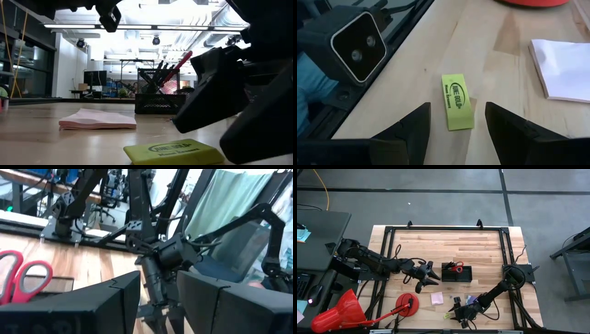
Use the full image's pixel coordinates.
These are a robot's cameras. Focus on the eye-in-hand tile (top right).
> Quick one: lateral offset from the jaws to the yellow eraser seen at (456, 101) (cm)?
Best guess: 0.2 cm left.
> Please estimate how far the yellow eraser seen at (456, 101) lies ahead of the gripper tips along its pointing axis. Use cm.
I'd say 1.2 cm.
